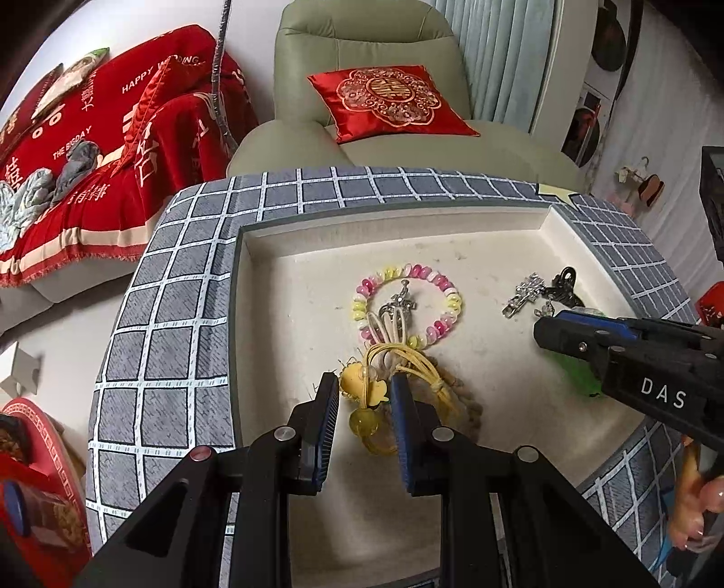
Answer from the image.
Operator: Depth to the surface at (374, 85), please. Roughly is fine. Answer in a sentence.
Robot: As far as I can tell, the surface at (374, 85) is 62 centimetres from the camera.
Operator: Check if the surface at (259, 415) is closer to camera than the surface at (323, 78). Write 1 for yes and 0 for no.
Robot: 1
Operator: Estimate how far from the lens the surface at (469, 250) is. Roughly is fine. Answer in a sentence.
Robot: The surface at (469, 250) has a depth from the camera of 21 centimetres.
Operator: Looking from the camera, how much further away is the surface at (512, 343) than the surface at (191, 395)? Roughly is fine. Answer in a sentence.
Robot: The depth of the surface at (512, 343) minus the depth of the surface at (191, 395) comes out to 3 centimetres.
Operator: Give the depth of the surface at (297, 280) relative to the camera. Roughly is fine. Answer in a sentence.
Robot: As far as I can tell, the surface at (297, 280) is 19 centimetres from the camera.
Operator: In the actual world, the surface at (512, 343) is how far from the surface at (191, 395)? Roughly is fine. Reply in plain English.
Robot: Straight-line distance, the surface at (512, 343) to the surface at (191, 395): 20 centimetres.
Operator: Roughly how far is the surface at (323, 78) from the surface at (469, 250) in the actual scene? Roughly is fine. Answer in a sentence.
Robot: The distance from the surface at (323, 78) to the surface at (469, 250) is 85 centimetres.
